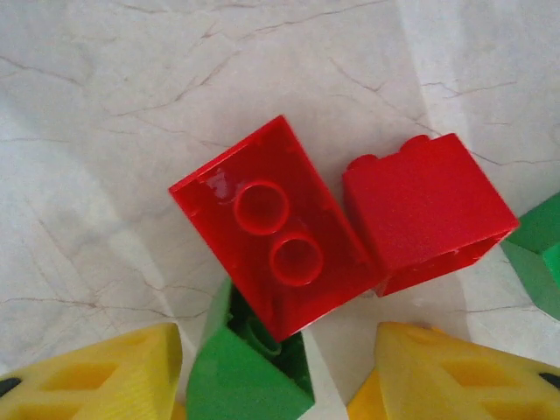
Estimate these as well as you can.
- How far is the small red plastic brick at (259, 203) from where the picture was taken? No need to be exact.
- about 0.08 meters
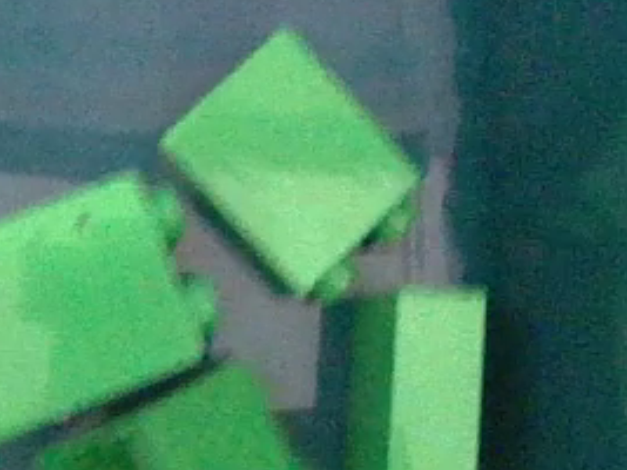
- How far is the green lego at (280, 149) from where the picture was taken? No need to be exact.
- about 0.16 meters
